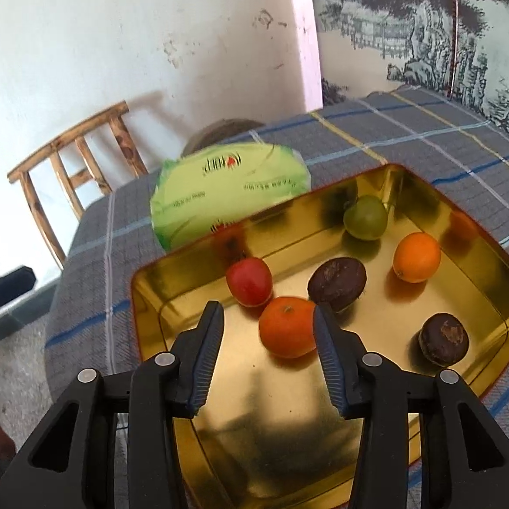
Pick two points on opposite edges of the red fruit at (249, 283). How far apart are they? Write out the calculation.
Real size: about 3.1 cm
Edges: (230, 291), (271, 275)
Apparent size = sqrt((271 - 230)^2 + (291 - 275)^2) = 44 px
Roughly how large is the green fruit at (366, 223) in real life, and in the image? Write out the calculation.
Real size: about 3.7 cm
Edges: (366, 194), (366, 241)
Apparent size = 241 - 194 = 47 px
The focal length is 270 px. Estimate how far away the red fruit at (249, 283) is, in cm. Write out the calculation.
Distance from the camera = focal length * real size / apparent size = 270 * 3.1 / 44 = 19.0 cm
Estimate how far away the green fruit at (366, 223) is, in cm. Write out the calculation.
Distance from the camera = focal length * real size / apparent size = 270 * 3.7 / 47 = 21.3 cm
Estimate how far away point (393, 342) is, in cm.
15.9
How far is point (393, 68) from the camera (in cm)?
57.2
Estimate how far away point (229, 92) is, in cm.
81.9
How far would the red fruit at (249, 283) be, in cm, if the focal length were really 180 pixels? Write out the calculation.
Distance from the camera = focal length * real size / apparent size = 180 * 3.1 / 44 = 12.7 cm
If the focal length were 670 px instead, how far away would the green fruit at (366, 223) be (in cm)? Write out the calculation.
Distance from the camera = focal length * real size / apparent size = 670 * 3.7 / 47 = 52.7 cm
